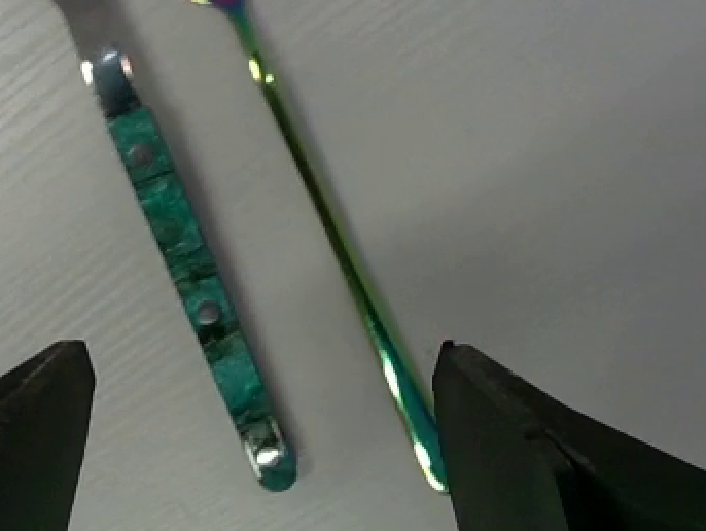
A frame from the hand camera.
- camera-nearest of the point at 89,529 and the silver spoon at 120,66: the silver spoon at 120,66
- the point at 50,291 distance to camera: 22.4 centimeters
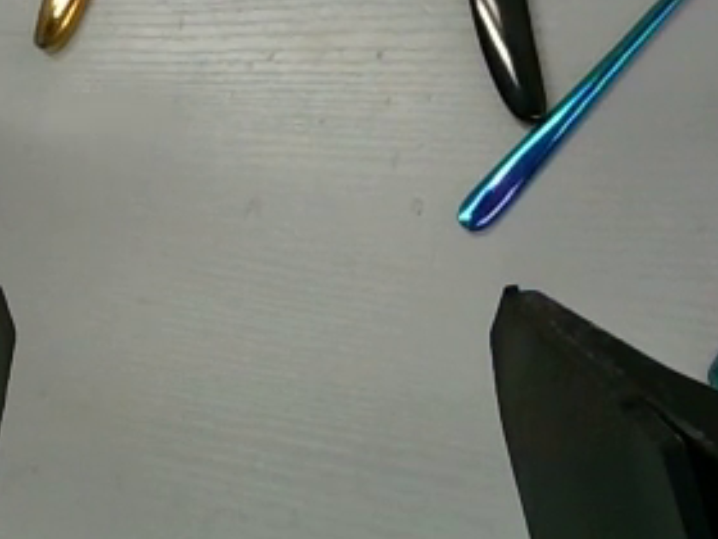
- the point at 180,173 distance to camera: 33.2 centimeters
